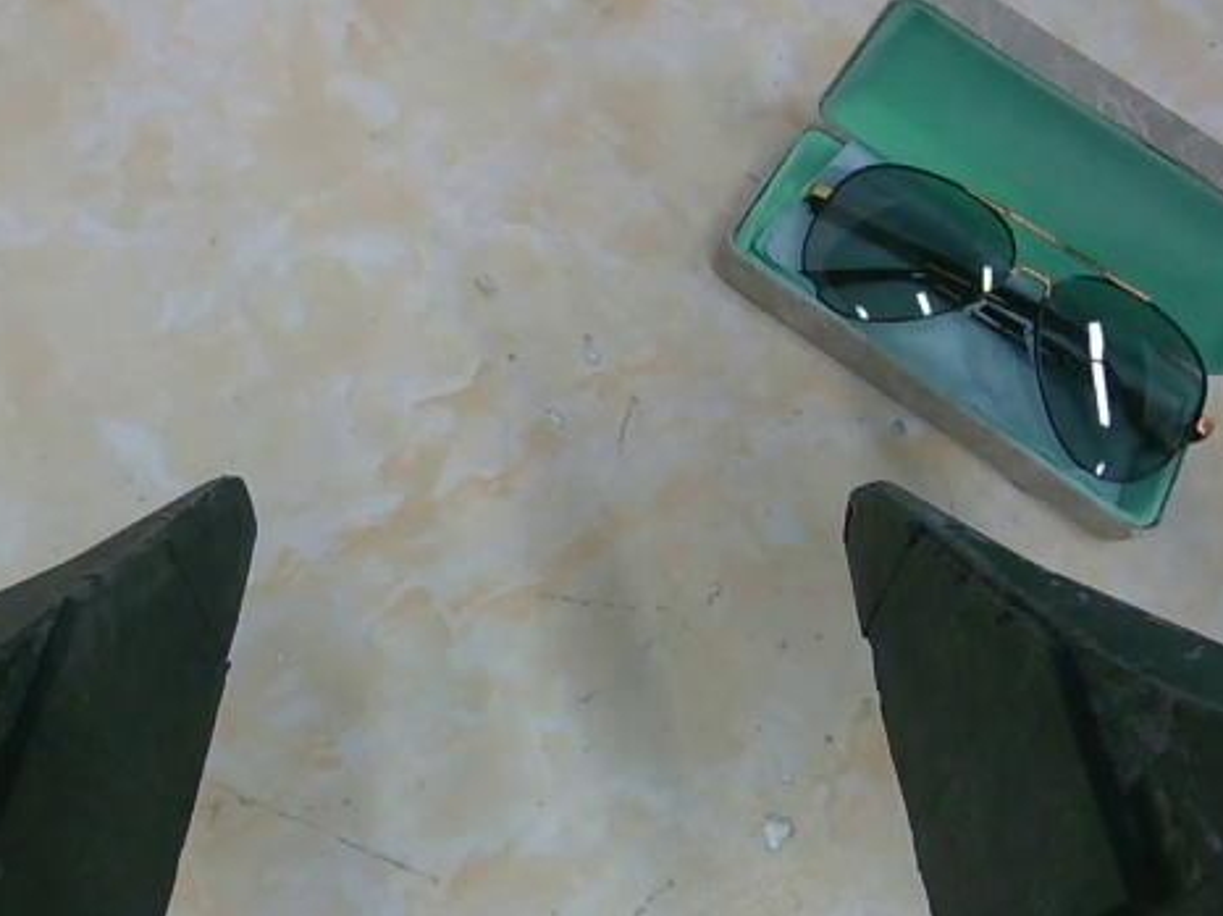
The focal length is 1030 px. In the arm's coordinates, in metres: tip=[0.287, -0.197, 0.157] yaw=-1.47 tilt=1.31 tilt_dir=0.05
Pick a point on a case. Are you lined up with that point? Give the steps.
Case: pixel (959, 87)
Going straight down, the gripper lands at: (456, 667)
Error right in the picture ~ 0.136 m
Error up in the picture ~ 0.160 m
Picture right, in the arm's axes = (cos(yaw), sin(yaw)) = (cos(-1.47), sin(-1.47)) = (0.101, -0.995)
Picture up, in the arm's axes = (-sin(yaw), cos(yaw)) = (0.995, 0.101)
Move = error right * picture right + error up * picture up = 0.136 * (0.101, -0.995) + 0.160 * (0.995, 0.101) = (0.173, -0.119) m
Goal = tip + move = (0.287, -0.197) + (0.173, -0.119) = (0.460, -0.316) m
Length of the move = sqrt(0.173**2 + (-0.119)**2) = 0.210 m
Lined up (within 0.02 m)? 0.210 >= 0.02, so no
